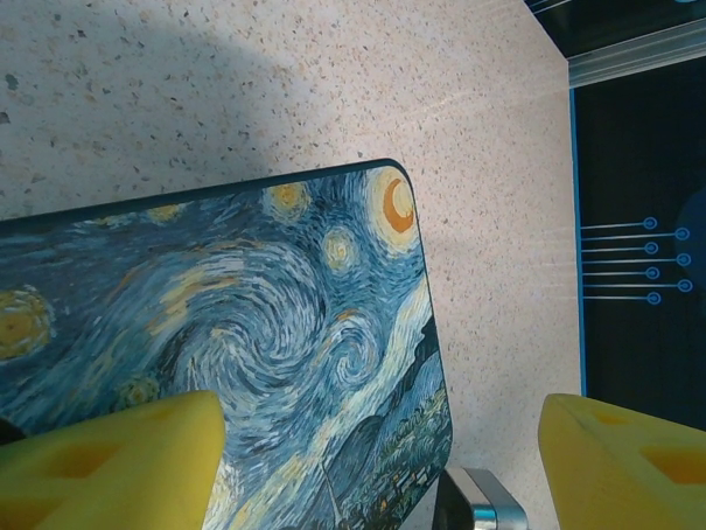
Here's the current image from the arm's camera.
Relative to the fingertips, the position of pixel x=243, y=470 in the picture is lower.
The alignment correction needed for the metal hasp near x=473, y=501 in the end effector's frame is 3.7 cm to the right and 9.3 cm down.
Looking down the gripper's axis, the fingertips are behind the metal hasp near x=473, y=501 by 4.4 cm.
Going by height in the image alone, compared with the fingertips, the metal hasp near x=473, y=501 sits lower.
